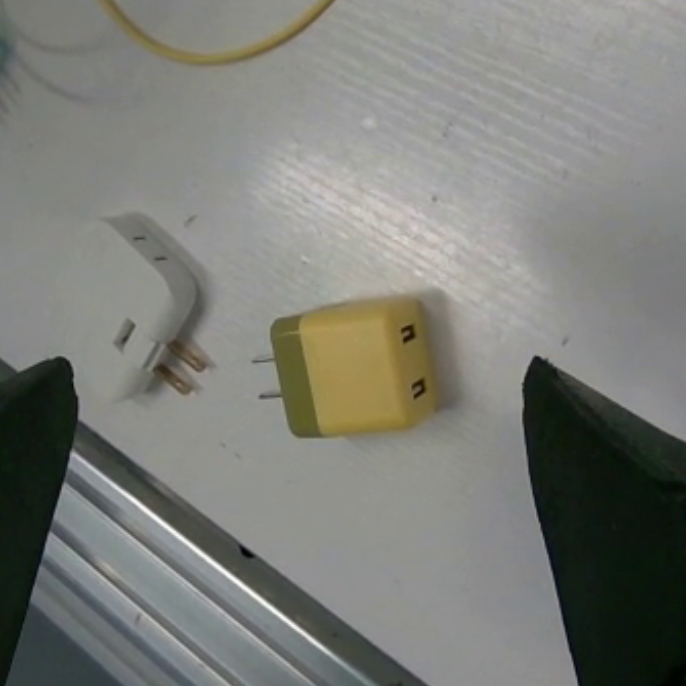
Prompt: If the yellow plug @ (355, 367) were pushed sideways until it fit snugly against the white plug @ (146, 289), which way would it travel in the photo, left or right?
Response: left

Prompt: Imagine looking back at the camera from the far side of the scene. Would the yellow plug @ (355, 367) be on your left or right compared to the white plug @ (146, 289)?
Response: left

